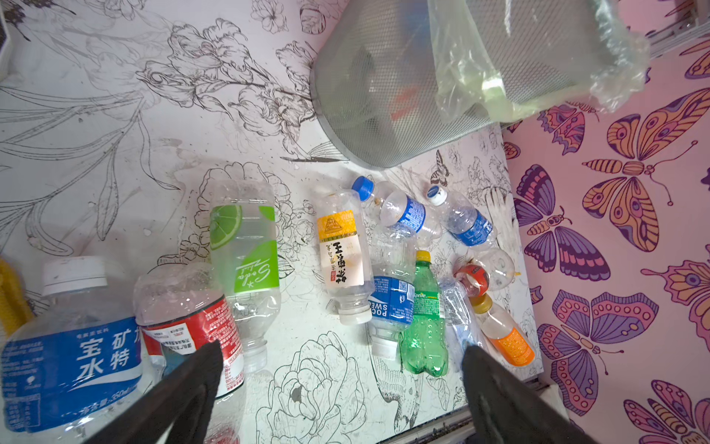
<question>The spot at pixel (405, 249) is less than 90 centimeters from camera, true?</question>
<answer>yes</answer>
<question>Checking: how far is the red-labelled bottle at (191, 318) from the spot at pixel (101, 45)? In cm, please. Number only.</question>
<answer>26.3</answer>
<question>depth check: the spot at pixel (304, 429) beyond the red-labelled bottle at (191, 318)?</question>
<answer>yes</answer>
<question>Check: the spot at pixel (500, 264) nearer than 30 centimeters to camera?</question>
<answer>no</answer>
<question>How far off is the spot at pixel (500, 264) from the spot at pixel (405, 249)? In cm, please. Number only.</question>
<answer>25.7</answer>
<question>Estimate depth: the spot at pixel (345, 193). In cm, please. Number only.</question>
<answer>30.6</answer>
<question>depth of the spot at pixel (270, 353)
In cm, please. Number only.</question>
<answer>26.7</answer>
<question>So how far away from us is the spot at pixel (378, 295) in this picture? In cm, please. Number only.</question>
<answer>31.1</answer>
